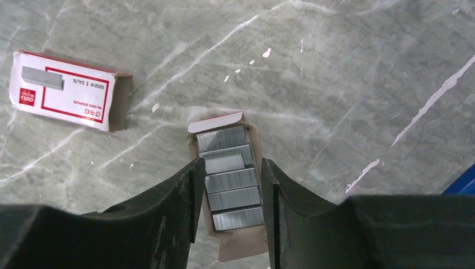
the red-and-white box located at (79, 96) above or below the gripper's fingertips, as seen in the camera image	above
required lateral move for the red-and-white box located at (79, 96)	left
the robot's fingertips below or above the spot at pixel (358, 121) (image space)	below
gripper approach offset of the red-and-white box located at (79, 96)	3.3 cm
